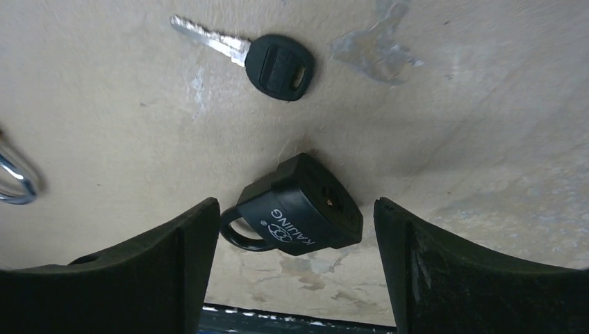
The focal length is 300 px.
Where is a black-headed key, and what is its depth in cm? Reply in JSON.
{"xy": [278, 66], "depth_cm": 12.7}
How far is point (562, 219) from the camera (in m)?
0.159
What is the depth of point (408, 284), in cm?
10.3
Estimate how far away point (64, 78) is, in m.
0.155
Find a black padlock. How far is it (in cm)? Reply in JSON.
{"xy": [294, 212], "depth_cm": 14.9}
